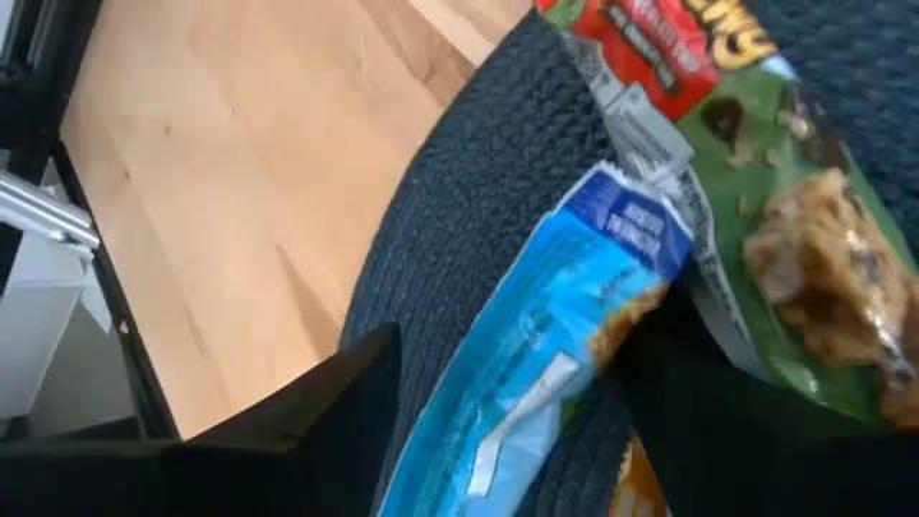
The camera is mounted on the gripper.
Distance from the fingertips to the blue-wrapped granola bar at column 553, row 358: two centimetres.
Distance from the fingertips to the red-and-green wrapper at column 648, row 35: seven centimetres.
Distance from the fingertips to the green-wrapped bar at column 783, row 246: six centimetres.
